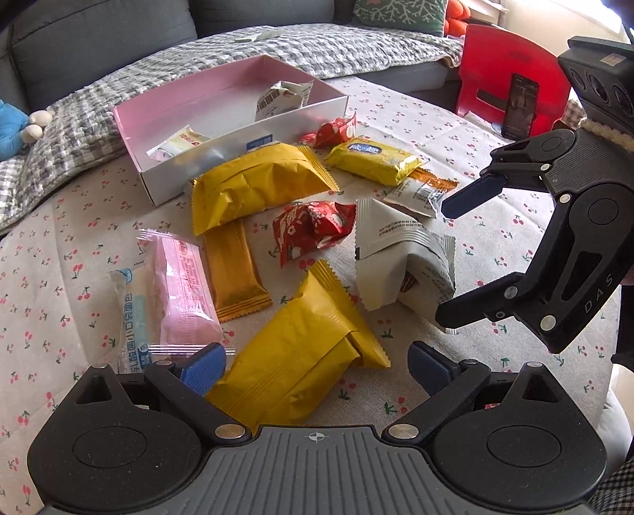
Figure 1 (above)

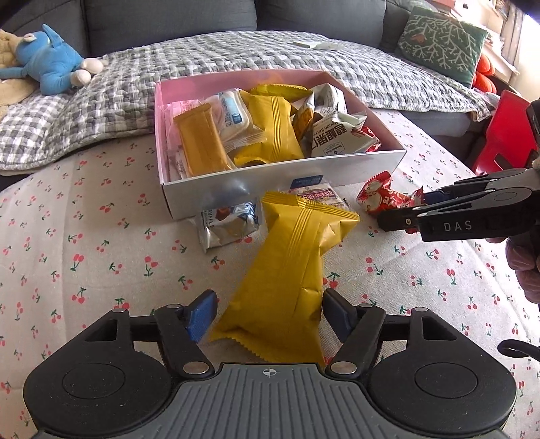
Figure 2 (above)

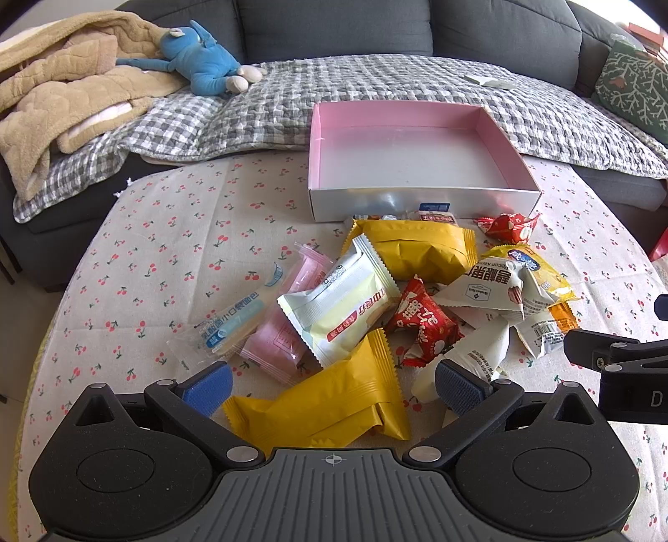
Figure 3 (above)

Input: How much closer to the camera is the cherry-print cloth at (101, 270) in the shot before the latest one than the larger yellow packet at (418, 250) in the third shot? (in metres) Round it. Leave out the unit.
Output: 0.05
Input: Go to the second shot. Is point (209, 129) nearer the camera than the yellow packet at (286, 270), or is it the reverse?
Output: yellow packet at (286, 270)
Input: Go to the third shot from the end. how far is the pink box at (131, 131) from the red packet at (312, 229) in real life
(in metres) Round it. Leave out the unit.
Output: 0.33
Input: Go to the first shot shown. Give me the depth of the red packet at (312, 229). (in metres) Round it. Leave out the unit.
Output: 0.20
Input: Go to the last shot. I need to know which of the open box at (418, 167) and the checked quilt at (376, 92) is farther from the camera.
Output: checked quilt
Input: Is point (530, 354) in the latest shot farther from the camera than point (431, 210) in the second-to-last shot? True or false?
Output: true
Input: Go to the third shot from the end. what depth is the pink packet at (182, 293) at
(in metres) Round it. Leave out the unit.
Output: 0.17
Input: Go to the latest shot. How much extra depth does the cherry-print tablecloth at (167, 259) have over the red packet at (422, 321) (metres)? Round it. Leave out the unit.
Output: 0.11
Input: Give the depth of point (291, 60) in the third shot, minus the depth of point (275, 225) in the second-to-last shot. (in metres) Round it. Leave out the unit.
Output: 0.52
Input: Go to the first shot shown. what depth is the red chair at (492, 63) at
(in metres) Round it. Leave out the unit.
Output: 0.46
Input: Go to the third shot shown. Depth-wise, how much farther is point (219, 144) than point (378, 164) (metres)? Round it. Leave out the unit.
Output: 0.06
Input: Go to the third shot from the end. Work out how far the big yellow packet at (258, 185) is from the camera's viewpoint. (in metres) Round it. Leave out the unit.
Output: 0.22
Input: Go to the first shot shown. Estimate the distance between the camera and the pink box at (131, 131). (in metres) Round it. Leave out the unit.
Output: 0.32
